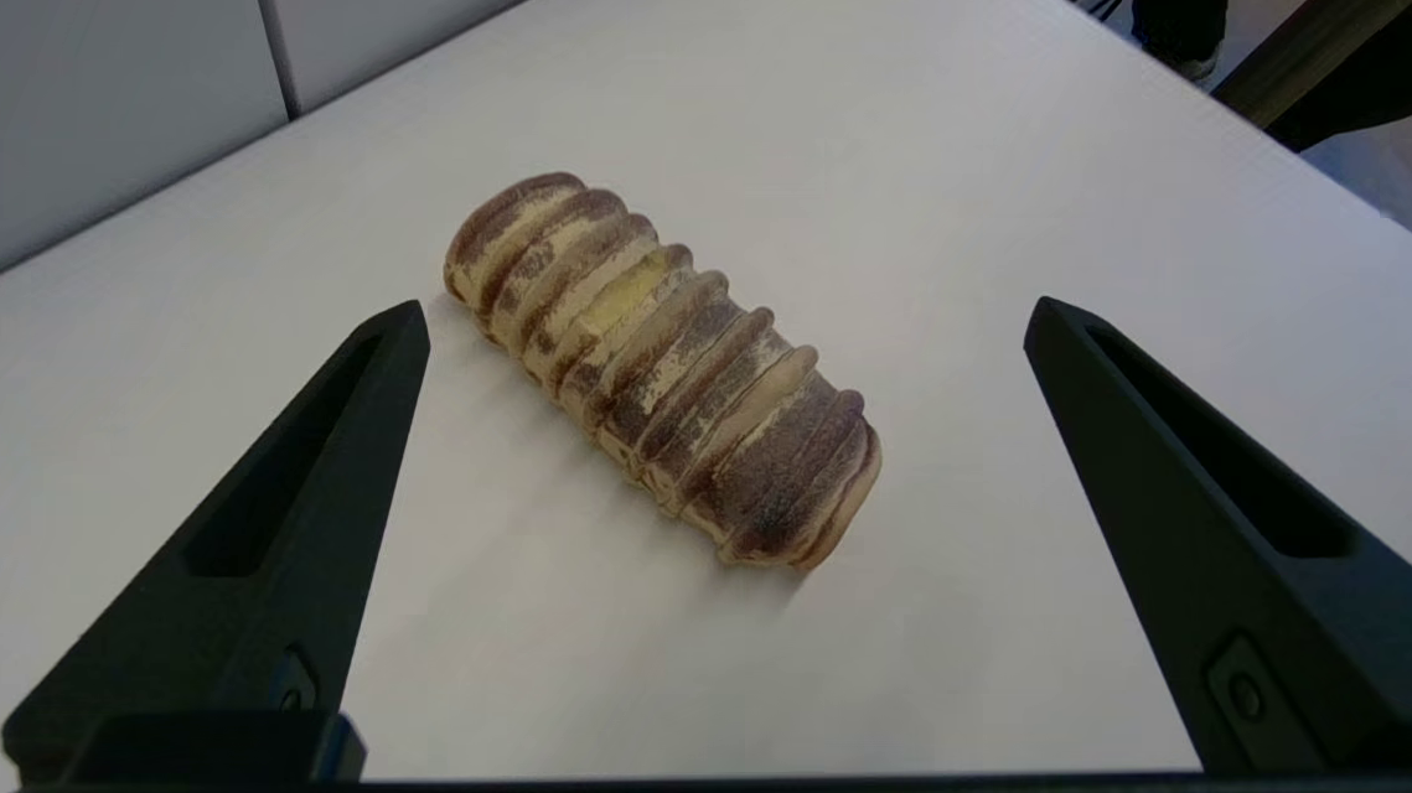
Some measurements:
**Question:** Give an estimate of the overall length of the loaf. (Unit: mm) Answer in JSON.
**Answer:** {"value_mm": 150}

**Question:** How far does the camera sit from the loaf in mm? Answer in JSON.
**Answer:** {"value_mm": 229}

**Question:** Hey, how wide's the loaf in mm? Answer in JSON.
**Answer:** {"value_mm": 62}

